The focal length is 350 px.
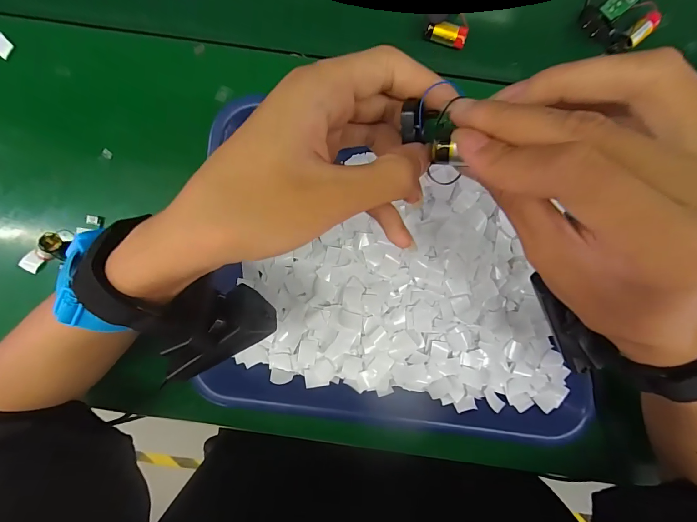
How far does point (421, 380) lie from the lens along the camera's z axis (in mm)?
303

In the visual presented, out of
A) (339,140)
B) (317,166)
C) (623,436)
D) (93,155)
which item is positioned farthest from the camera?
(93,155)

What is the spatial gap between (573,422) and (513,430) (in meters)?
0.047

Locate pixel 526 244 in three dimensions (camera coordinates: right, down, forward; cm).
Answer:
(8.0, -0.7, 15.6)

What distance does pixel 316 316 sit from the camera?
30.3 centimetres

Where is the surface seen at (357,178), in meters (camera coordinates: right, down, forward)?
(0.004, -0.034, 0.142)

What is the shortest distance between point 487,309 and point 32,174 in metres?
0.417

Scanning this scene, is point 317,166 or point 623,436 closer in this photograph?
point 317,166

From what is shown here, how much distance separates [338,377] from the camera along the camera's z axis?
0.305 metres

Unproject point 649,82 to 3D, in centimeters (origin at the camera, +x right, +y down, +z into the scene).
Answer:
(9.8, -5.8, 11.4)

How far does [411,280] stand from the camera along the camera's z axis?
11.88 inches

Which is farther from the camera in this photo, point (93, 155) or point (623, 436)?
point (93, 155)

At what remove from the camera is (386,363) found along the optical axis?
0.983 ft

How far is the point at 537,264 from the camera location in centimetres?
15.7

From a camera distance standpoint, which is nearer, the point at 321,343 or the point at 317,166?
the point at 317,166

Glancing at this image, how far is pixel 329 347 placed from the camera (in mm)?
303

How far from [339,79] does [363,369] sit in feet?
0.768

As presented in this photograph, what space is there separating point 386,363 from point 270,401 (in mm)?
103

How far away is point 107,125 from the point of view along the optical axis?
1.038ft

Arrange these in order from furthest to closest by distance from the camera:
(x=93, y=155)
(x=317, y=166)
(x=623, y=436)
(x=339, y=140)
(x=93, y=155) > (x=623, y=436) > (x=339, y=140) > (x=317, y=166)

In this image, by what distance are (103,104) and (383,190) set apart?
31.2 cm

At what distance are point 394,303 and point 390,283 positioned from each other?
0.73 inches

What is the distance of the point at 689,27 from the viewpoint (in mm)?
299
